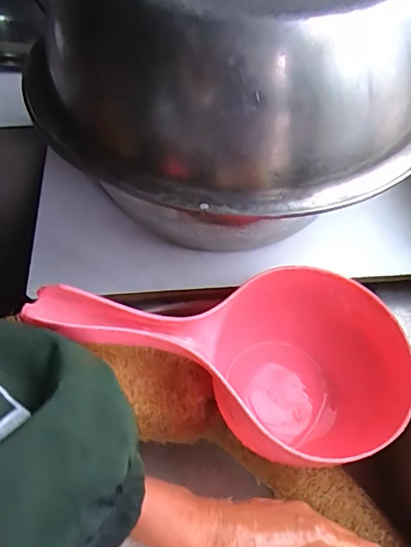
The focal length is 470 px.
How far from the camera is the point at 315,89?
29.9cm

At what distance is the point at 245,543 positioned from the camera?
0.830 ft

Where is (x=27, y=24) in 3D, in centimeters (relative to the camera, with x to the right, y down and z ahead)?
(-22.5, -31.1, 67.8)

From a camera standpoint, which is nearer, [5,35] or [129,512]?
[129,512]

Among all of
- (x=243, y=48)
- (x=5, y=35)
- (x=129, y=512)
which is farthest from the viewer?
(x=5, y=35)

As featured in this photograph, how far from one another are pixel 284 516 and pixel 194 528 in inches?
2.46

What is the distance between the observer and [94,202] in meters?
0.472

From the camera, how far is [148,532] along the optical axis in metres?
0.247

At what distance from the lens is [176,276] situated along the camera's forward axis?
47.3 centimetres

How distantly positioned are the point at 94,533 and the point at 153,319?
0.487 feet

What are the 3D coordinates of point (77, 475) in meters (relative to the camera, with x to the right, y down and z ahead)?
(-0.061, 0.097, 0.218)

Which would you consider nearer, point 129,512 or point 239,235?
point 129,512

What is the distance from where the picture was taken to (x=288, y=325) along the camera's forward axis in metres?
0.447

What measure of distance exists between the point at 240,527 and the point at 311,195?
0.722 feet

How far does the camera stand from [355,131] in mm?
323

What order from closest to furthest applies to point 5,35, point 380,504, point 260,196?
point 260,196, point 380,504, point 5,35

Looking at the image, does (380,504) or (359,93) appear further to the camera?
(380,504)

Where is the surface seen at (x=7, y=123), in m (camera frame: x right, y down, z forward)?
(-0.234, -0.173, 0.614)

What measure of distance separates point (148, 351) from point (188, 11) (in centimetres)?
23.2

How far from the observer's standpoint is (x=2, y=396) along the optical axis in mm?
247

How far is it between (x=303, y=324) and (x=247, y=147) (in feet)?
0.644

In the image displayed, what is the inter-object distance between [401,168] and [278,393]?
0.221m

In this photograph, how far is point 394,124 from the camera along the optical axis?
0.335 metres
